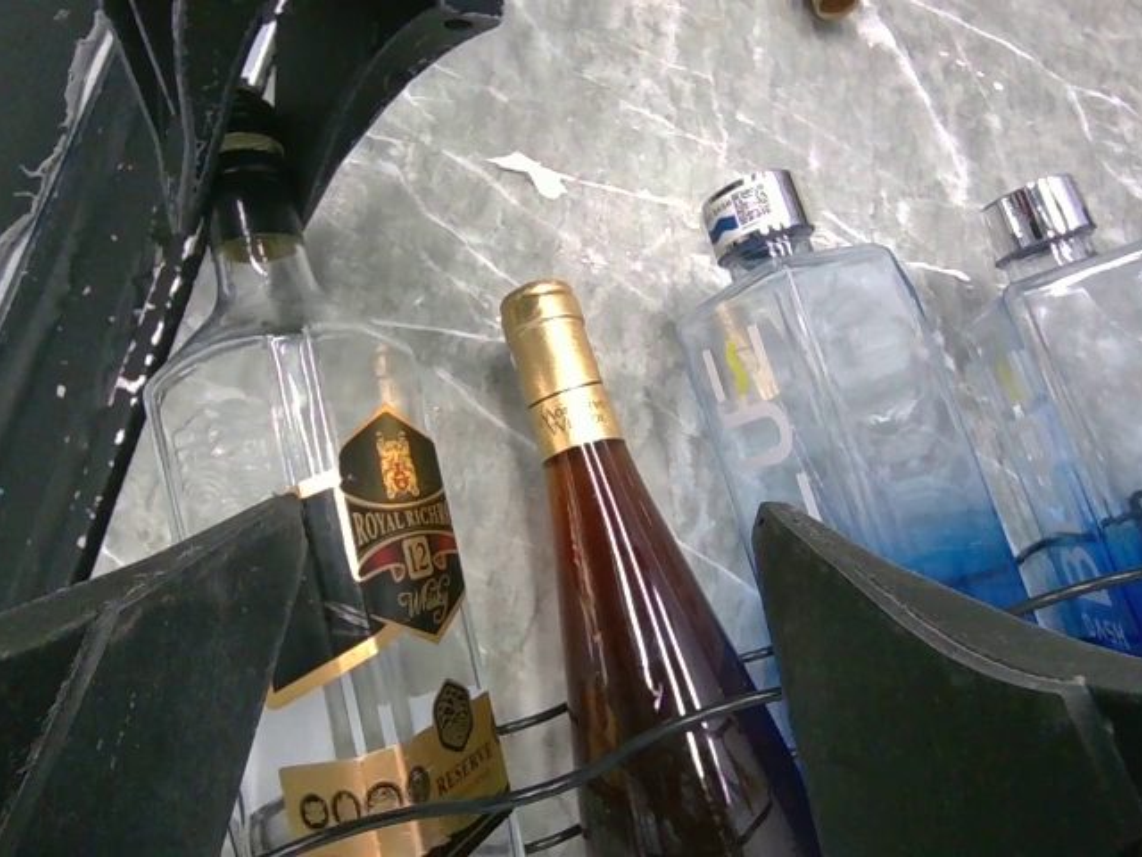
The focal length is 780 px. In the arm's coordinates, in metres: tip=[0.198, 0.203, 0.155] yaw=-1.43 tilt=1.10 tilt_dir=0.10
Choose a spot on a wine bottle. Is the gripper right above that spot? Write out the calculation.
Wine bottle: at (703, 798)
Spot straight below the gripper: (508, 565)
Error right in the picture ~ 0.055 m
Error up in the picture ~ -0.069 m
Picture right, in the arm's axes = (cos(yaw), sin(yaw)) = (cos(-1.43), sin(-1.43)) = (0.140, -0.990)
Picture up, in the arm's axes = (-sin(yaw), cos(yaw)) = (0.990, 0.140)
Move = error right * picture right + error up * picture up = 0.055 * (0.140, -0.990) + (-0.069) * (0.990, 0.140) = (-0.061, -0.064) m
New position = tip + move = (0.198, 0.203) + (-0.061, -0.064) = (0.137, 0.139) m
Distance to move = sqrt((-0.061)**2 + (-0.064)**2) = 0.088 m
Lined up (within 0.02 m)? 0.088 >= 0.02, so no
